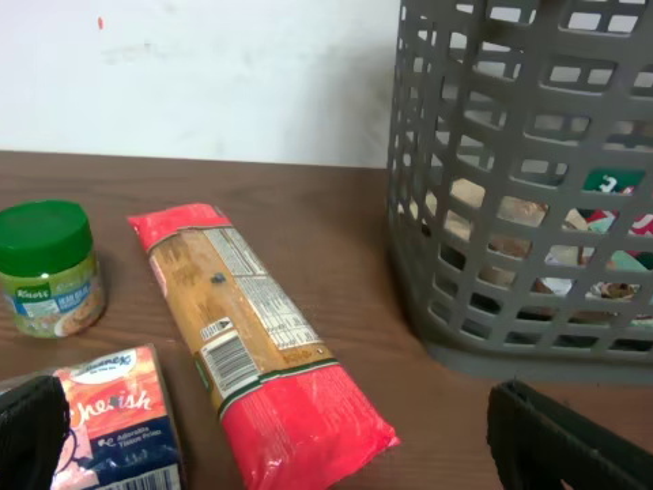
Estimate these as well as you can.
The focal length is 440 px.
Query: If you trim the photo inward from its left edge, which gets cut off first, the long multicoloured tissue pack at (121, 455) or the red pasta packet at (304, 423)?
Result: the long multicoloured tissue pack
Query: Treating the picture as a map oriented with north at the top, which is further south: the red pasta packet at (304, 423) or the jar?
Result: the red pasta packet
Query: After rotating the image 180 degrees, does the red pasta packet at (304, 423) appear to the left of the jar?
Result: yes
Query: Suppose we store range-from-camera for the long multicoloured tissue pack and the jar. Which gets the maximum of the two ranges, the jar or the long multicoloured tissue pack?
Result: the jar
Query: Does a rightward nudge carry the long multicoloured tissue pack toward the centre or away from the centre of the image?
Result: toward the centre
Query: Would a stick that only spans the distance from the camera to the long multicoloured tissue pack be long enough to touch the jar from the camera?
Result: no
